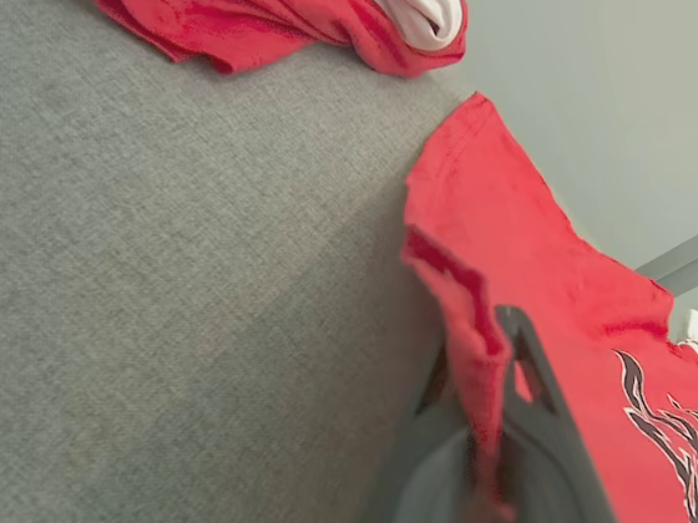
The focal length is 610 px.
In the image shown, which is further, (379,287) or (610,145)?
(610,145)

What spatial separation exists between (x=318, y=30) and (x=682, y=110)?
22.40 inches

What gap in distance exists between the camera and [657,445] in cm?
26.7

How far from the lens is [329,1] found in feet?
0.86

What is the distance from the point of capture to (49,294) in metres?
0.16

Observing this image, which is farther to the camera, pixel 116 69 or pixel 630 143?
pixel 630 143

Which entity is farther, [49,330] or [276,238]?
[276,238]

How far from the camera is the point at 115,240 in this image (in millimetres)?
173

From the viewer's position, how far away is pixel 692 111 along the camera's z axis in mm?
662

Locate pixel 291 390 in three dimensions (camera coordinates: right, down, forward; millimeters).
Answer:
(-16, 37, 182)

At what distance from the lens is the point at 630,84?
26.63 inches

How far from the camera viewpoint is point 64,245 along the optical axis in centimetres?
16.5

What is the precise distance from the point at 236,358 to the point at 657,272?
735 mm

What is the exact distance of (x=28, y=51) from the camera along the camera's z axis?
0.611 ft

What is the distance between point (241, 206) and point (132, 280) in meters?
0.05

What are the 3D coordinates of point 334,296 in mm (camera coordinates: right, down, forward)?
(-4, 12, 210)

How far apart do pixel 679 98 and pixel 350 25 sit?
0.56 m
